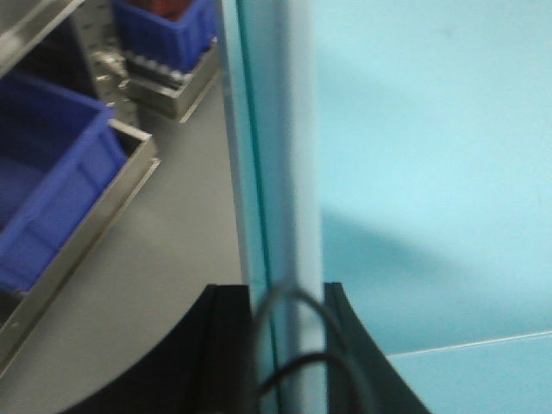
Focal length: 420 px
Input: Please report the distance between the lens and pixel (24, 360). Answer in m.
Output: It's 0.931m away.
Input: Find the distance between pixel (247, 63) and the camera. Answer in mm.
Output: The camera is 95mm from pixel (247, 63).
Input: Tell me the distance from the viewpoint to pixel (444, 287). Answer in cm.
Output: Roughly 22.9cm.
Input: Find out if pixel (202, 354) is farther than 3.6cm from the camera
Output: yep
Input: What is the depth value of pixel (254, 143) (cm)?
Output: Around 9.4cm.
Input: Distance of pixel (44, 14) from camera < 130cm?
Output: yep
